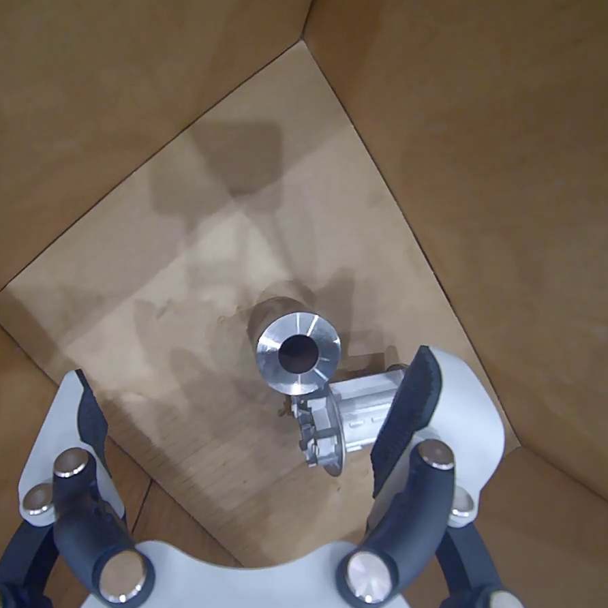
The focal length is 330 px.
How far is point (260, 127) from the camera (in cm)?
16.3
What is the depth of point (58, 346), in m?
0.187
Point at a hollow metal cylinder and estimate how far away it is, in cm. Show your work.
Location: (285, 323)
Edge pixels: (255, 355), (337, 333)
Span in the image = sqrt((337 - 255)**2 + (355 - 333)**2) = 85 px
True span ~ 3.7 cm
Depth = focal length * true span / span in the image = 330 * 3.7 / 85 = 14.4 cm
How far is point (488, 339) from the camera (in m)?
0.176
